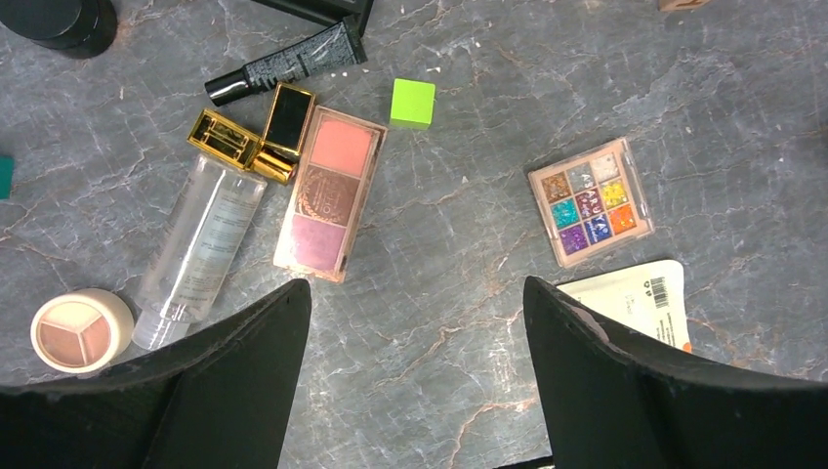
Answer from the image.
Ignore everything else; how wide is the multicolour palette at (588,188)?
about 0.072 metres
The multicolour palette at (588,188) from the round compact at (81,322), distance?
about 0.334 metres
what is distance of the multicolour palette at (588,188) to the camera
about 0.289 metres
